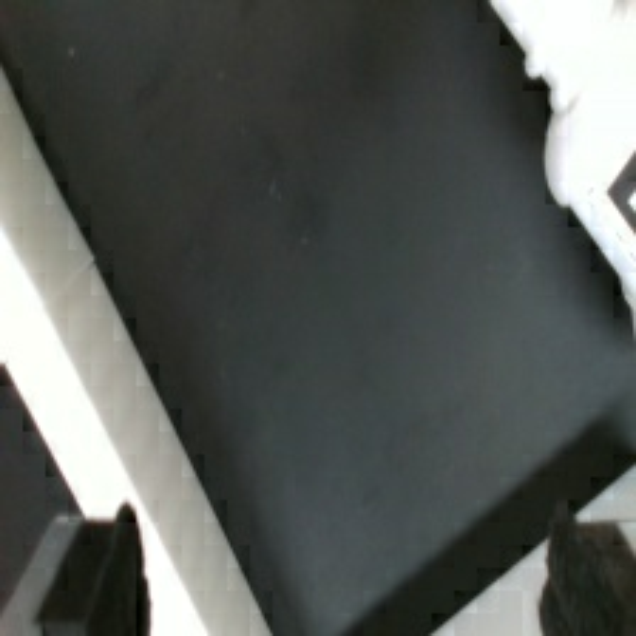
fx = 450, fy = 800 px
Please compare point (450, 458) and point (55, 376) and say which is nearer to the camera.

Point (55, 376).

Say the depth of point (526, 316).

Approximately 6.5 inches.

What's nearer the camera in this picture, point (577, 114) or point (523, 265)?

Point (577, 114).

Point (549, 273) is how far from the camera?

Approximately 6.4 inches.

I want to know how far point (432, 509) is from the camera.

Approximately 7.3 inches.

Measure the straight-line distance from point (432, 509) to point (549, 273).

Approximately 2.7 inches.

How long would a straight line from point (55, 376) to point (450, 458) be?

Approximately 5.7 inches.

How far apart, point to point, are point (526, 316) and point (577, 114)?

Approximately 2.1 inches.

